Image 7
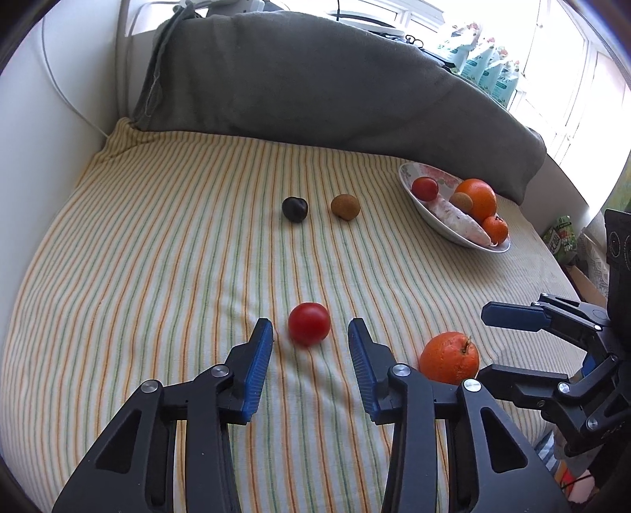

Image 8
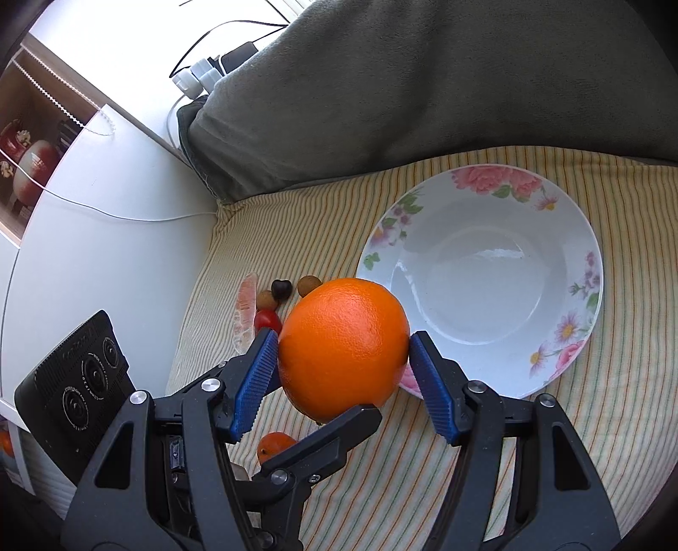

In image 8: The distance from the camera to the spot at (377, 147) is 24 centimetres.
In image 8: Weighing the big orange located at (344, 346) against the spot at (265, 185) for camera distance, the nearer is the big orange located at (344, 346).
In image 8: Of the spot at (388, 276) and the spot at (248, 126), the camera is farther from the spot at (248, 126).
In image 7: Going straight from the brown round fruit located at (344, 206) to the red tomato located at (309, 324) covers 13 centimetres.
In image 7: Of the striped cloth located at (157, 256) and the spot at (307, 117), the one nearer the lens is the striped cloth located at (157, 256).
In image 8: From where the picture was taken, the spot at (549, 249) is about 13 centimetres away.
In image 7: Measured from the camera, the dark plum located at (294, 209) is 21 centimetres away.
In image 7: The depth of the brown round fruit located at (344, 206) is 22 centimetres.
